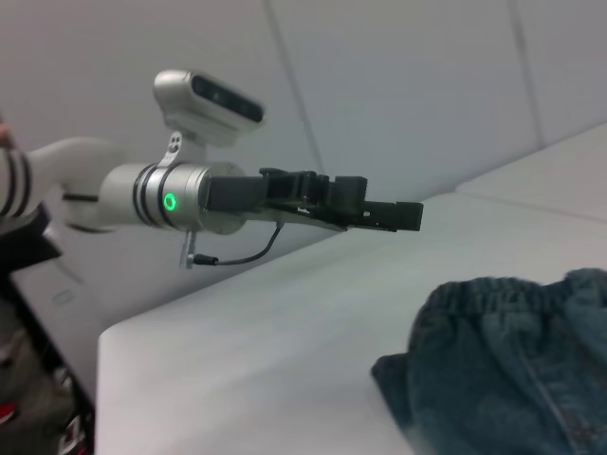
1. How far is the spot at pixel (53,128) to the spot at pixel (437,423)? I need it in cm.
61.6
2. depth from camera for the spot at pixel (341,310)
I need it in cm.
64.6
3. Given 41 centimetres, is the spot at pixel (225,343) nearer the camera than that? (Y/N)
N
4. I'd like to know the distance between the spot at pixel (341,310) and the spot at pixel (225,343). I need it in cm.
13.8
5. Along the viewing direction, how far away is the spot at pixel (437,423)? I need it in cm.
40.8
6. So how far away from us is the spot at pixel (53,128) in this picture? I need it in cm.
76.2
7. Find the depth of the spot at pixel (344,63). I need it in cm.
86.6
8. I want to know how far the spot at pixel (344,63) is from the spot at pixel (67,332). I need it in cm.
121.5
